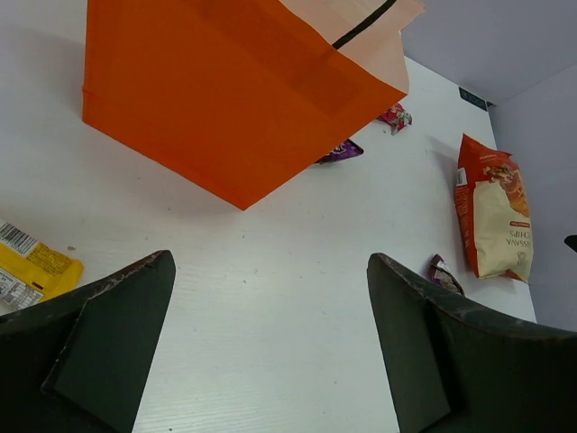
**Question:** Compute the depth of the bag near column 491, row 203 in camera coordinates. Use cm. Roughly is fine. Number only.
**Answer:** 63

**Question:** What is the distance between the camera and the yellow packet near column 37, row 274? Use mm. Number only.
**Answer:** 308

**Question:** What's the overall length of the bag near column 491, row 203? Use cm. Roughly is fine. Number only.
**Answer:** 23

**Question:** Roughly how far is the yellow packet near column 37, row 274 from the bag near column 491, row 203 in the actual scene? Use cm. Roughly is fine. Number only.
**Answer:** 67

